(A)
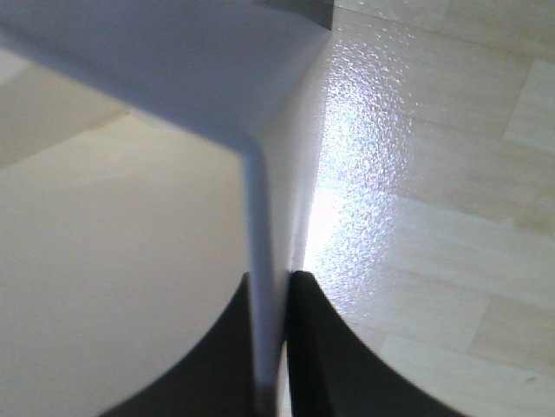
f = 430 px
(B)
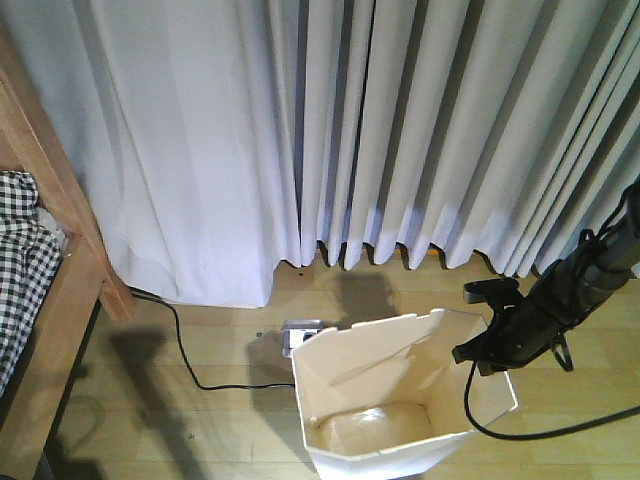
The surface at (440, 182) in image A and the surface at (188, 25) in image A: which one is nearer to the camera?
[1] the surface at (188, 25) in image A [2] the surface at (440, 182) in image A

[1] the surface at (188, 25) in image A

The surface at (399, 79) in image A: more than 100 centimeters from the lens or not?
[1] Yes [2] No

[2] No

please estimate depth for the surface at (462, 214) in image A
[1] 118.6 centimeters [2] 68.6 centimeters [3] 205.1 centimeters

[2] 68.6 centimeters

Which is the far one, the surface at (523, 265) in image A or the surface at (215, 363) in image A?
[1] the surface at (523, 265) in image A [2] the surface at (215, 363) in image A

[1] the surface at (523, 265) in image A

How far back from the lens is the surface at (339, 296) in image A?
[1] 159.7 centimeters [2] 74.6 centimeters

[2] 74.6 centimeters

